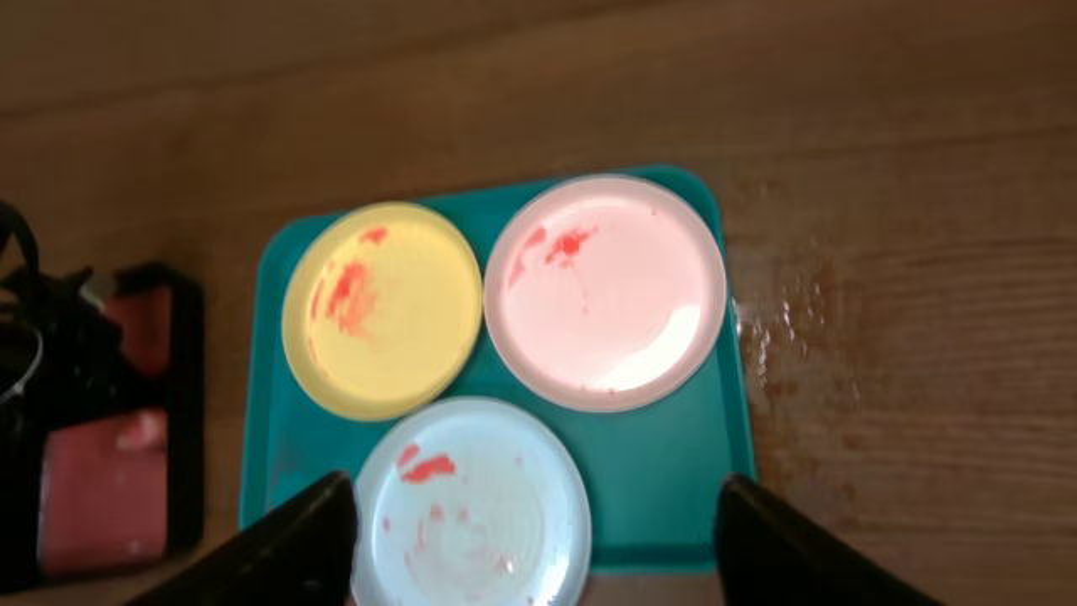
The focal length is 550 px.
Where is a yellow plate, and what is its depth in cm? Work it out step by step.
Pixel: (382, 300)
Opposite edges: (382, 204), (382, 418)
Apparent span = 418 - 204 = 214 px
Real span ≈ 18.8 cm
Depth = focal length · real span / apparent span = 550 · 18.8 / 214 = 48.3 cm
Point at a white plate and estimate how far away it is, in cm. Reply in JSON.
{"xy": [468, 485], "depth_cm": 41.8}
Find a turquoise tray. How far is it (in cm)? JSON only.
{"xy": [657, 453], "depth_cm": 40.0}
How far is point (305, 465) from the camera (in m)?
0.46
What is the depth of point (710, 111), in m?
0.46
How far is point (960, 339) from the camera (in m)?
0.37
